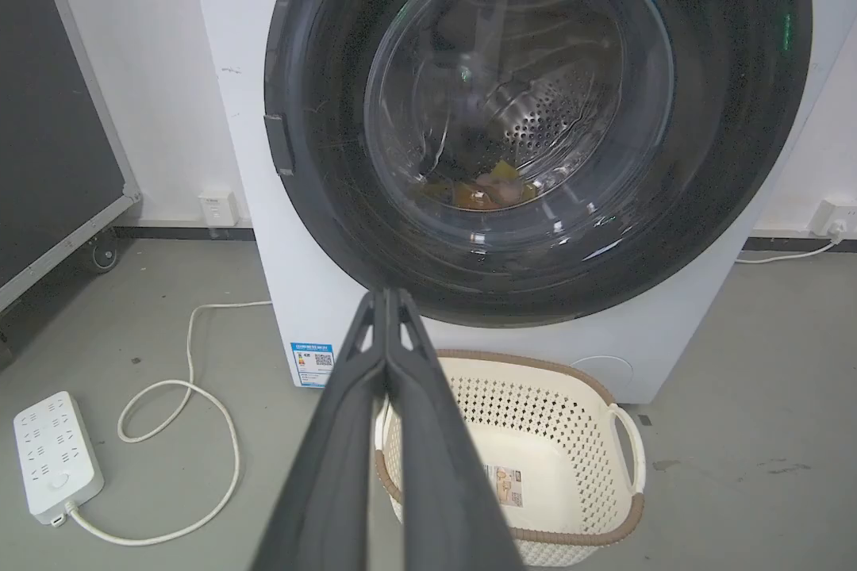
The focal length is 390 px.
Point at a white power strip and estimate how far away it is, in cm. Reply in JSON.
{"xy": [61, 473], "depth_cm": 58.3}
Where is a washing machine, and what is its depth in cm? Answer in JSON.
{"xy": [512, 153], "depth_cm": 46.0}
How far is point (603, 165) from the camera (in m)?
0.443
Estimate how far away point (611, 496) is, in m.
0.456
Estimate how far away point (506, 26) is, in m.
0.376
